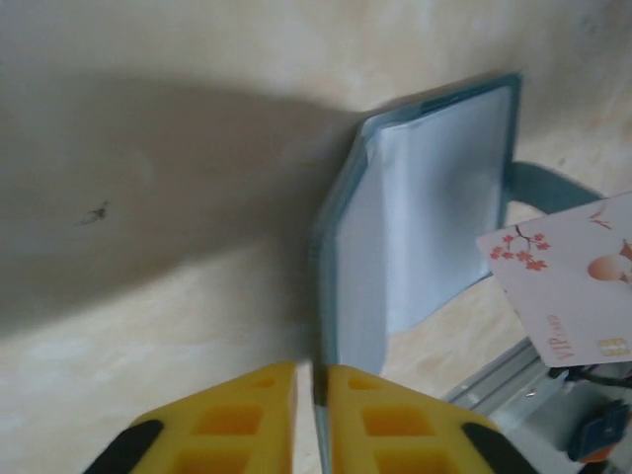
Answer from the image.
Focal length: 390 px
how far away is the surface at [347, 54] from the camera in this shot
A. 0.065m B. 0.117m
B
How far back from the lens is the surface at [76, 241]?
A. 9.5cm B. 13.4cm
A
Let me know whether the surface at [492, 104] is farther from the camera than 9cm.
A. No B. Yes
B
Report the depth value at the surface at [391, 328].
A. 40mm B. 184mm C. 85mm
B
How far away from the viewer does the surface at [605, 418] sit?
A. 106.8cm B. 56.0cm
B
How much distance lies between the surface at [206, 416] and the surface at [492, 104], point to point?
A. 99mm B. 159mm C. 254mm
B
